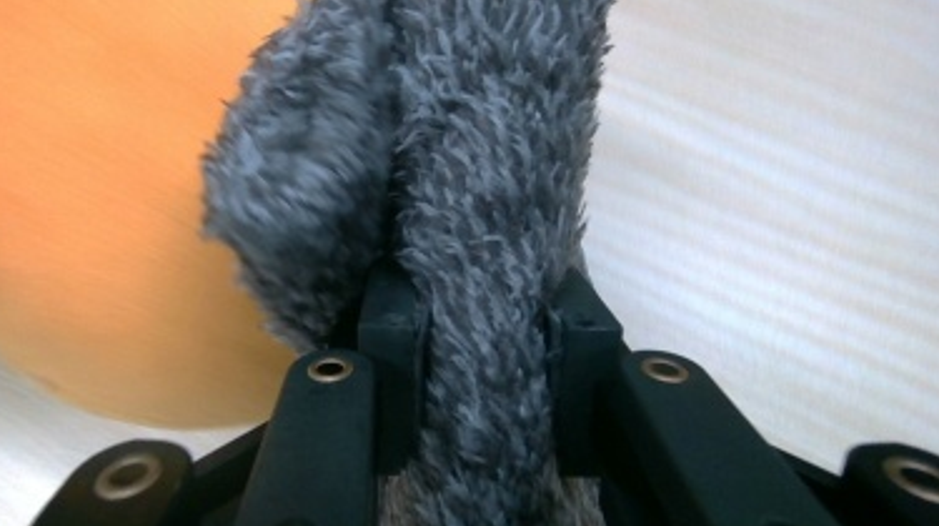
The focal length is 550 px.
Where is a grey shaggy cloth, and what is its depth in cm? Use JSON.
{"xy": [401, 149], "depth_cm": 8.7}
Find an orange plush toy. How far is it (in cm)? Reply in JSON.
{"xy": [68, 51], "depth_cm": 12.3}
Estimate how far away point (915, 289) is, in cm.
17.7
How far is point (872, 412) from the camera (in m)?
0.162
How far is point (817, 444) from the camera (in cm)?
15.8
